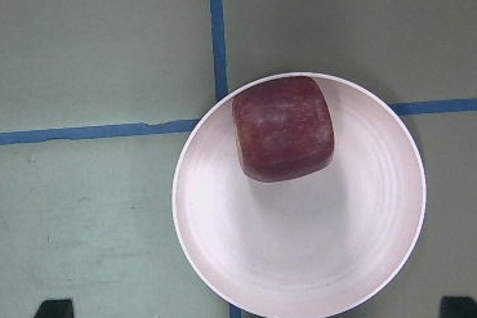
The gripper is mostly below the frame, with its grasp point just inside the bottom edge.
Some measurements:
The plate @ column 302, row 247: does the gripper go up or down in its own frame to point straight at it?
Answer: Move down.
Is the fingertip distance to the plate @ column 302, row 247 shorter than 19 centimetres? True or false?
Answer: False
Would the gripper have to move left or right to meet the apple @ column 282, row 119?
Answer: It's right for the apple @ column 282, row 119.
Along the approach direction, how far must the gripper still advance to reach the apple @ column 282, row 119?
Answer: The apple @ column 282, row 119: 0.254 metres.
